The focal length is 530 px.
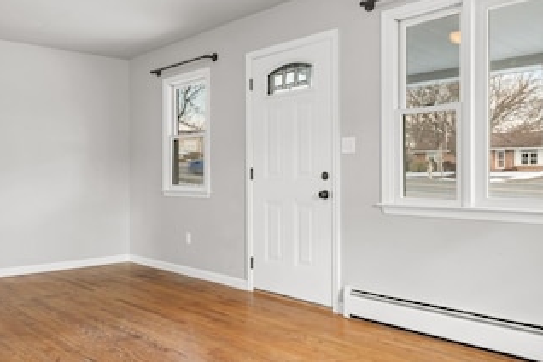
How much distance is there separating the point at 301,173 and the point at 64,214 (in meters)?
3.10

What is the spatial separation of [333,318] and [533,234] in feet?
4.94

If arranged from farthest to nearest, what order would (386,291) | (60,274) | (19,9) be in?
(60,274) > (19,9) > (386,291)

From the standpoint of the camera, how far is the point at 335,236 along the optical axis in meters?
4.12

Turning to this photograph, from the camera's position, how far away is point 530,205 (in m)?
3.11

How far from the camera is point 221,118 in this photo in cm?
527

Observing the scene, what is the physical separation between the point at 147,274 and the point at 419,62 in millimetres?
3568

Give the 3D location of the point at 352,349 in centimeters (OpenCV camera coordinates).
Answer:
(48, 101, 324)

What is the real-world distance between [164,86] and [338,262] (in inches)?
122

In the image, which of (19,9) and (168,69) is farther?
(168,69)

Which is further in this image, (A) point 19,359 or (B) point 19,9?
(B) point 19,9

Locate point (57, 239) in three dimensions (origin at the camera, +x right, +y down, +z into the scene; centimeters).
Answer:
(-245, 67, 593)

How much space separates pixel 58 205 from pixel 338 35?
376cm

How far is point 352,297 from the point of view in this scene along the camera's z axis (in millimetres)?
3920

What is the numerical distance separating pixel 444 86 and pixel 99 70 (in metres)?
4.31

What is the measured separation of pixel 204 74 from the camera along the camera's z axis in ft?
17.9

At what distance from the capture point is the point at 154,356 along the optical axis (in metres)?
3.07

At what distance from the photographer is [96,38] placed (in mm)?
5548

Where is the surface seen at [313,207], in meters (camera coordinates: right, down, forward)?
(0.33, 0.21, 4.32)

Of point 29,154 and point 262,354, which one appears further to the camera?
point 29,154

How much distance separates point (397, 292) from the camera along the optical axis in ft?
12.3

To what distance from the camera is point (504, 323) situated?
317 cm

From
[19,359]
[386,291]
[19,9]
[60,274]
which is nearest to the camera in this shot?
[19,359]
